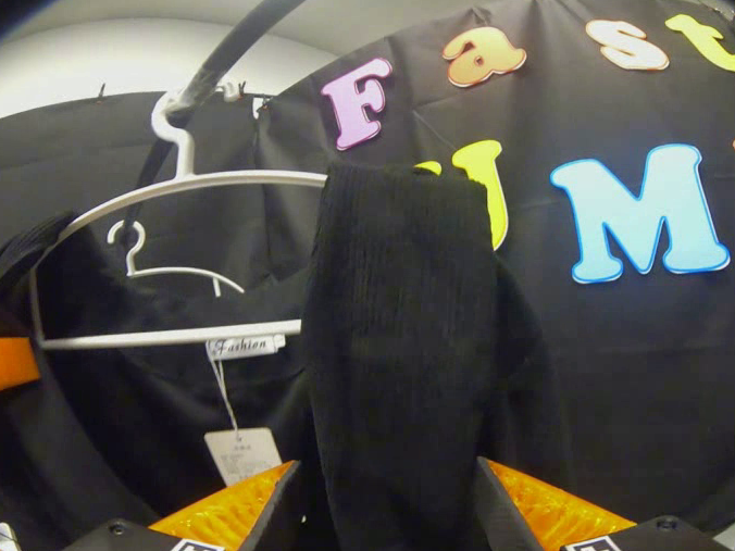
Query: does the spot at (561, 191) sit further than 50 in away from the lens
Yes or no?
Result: no
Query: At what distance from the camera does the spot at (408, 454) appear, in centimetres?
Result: 11.5
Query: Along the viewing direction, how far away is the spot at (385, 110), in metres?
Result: 0.893
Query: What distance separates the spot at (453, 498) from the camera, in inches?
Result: 4.5
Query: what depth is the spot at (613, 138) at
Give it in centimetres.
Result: 54.2
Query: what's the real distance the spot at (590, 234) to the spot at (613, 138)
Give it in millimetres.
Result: 254
